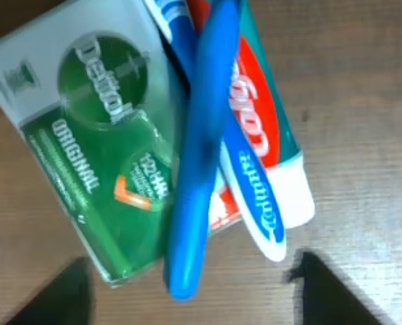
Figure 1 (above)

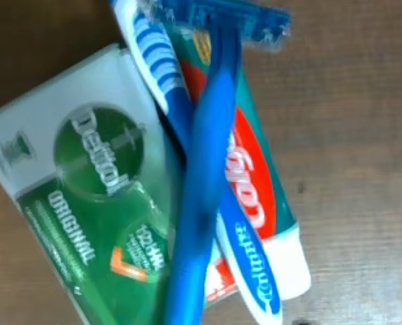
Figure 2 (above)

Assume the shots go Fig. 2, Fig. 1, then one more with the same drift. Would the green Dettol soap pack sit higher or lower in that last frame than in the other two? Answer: higher
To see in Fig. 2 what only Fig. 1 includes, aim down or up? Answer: down
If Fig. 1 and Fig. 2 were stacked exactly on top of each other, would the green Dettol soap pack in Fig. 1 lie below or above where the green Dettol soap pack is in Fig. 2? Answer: above
